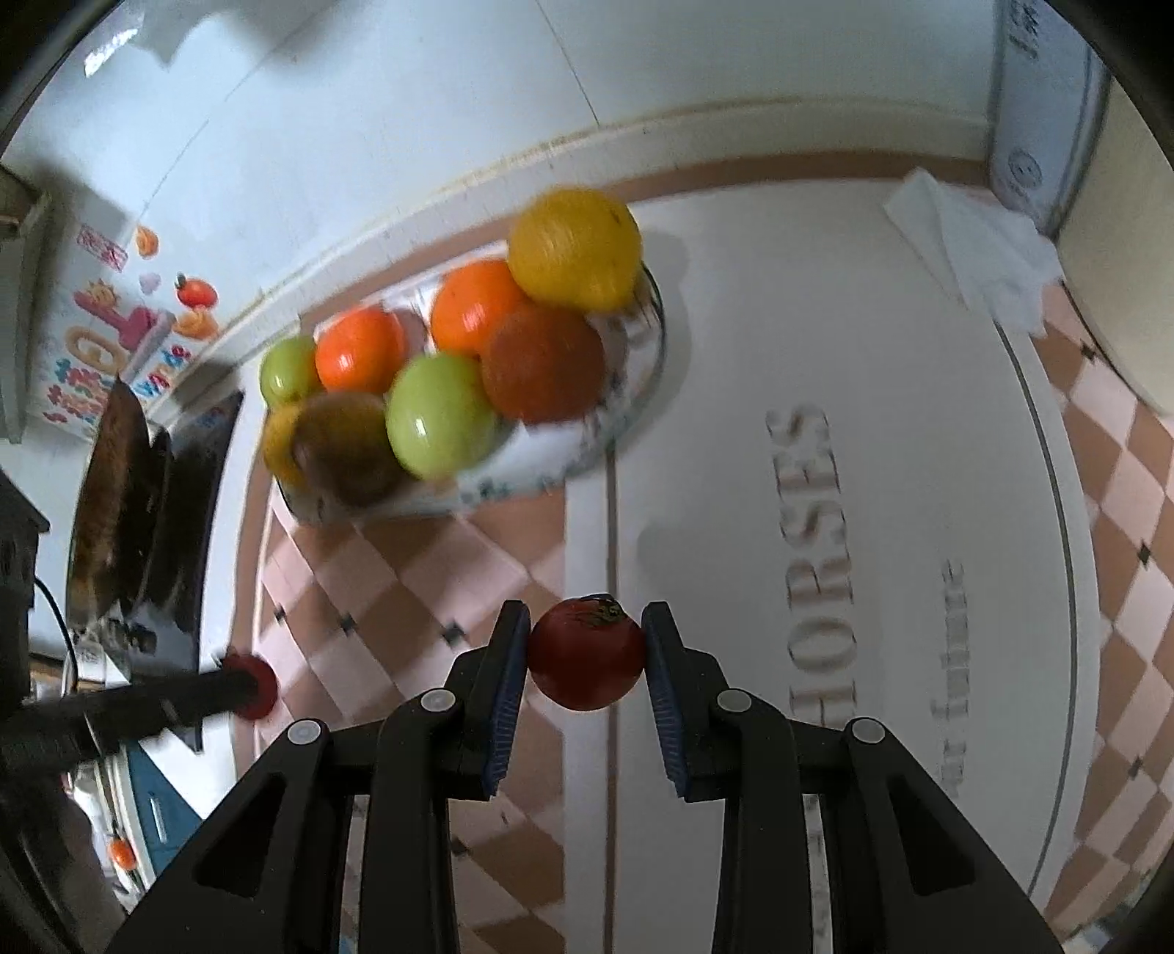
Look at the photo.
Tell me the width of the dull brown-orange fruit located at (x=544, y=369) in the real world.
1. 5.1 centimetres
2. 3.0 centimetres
1.
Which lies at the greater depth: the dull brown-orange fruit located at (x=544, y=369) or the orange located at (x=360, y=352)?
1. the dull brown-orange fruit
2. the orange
2.
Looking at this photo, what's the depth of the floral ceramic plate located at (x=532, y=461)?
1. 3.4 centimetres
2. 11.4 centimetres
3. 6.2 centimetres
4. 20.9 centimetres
4.
